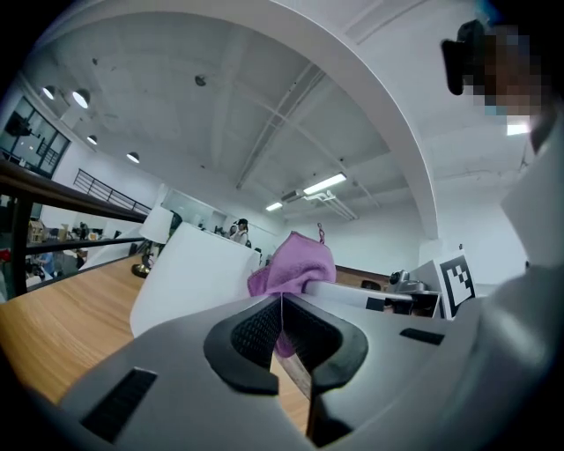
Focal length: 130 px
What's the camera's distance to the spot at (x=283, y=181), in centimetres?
434.4 centimetres

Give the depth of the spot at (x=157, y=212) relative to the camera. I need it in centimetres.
54.8 centimetres

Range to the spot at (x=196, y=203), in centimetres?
565.9 centimetres

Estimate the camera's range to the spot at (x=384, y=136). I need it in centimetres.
74.9 centimetres

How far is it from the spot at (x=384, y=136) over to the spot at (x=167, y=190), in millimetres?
7600 millimetres

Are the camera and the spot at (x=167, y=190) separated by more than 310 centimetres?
yes

